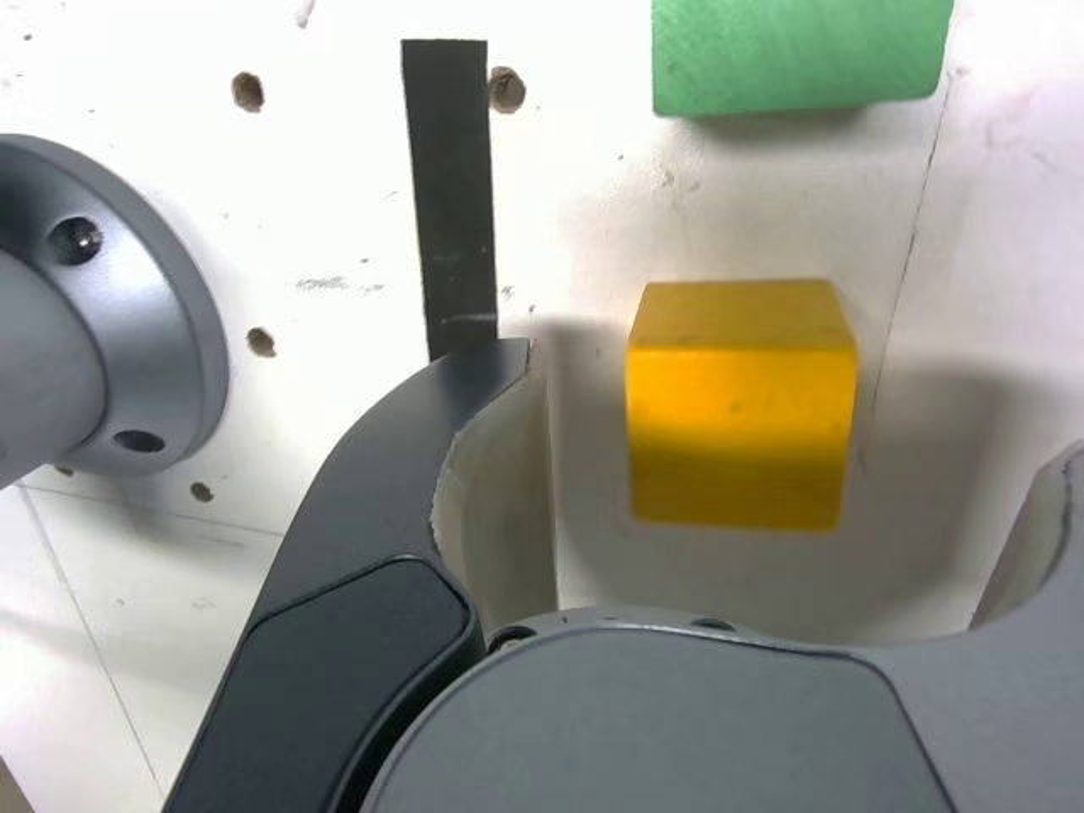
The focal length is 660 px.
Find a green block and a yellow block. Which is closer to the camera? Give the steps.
Green block: at (724, 55), depth ≈ 9.6 cm
Yellow block: at (739, 368), depth ≈ 11.8 cm
Compare the depths: 9.6 < 11.8
Answer: green block
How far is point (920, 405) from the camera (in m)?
0.15
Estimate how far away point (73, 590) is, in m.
0.27
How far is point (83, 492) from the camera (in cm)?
24.3
